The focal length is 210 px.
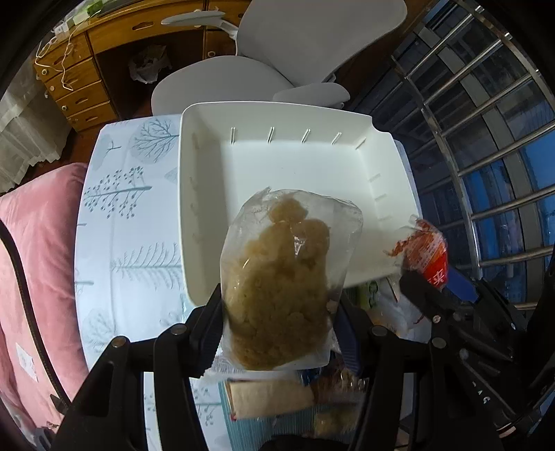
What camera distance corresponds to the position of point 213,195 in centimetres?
28.7

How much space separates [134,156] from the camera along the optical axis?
27.2 cm

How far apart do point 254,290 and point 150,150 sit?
31.7 cm

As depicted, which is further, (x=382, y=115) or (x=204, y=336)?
(x=382, y=115)

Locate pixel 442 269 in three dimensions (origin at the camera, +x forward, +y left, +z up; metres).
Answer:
(0.111, -0.112, -0.023)

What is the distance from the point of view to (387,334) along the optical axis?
7.1 cm

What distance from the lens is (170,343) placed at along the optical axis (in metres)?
0.06

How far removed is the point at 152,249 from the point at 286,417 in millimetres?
326

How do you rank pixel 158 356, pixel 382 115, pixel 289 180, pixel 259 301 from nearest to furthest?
pixel 158 356
pixel 259 301
pixel 289 180
pixel 382 115

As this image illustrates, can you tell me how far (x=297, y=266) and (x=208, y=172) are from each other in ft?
0.83

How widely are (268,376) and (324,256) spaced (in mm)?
228

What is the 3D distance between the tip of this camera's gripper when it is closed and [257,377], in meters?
0.18

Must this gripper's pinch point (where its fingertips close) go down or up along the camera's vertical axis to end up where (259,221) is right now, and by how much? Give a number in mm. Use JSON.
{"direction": "up", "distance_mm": 40}

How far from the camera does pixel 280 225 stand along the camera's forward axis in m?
0.09

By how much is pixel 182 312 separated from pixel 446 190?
2.126ft

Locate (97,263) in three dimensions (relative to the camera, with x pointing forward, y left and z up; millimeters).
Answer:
(229, 261, -41)

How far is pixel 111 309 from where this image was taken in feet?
0.73

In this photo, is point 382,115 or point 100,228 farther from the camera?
point 382,115

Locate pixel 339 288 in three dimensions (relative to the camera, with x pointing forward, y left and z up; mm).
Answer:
(90, -28, -24)

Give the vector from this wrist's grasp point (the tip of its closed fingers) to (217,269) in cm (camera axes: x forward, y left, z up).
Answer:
(13.8, 7.5, -1.1)

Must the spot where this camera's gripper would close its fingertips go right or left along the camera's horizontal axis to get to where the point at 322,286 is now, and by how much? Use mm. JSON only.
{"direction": "right", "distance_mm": 20}

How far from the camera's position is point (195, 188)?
0.28 meters

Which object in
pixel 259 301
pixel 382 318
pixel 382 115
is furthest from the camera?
pixel 382 115

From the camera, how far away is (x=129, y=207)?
0.845 feet

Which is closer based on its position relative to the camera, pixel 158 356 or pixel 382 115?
pixel 158 356

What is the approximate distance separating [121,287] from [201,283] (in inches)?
5.18

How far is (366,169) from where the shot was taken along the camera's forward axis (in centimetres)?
35.9
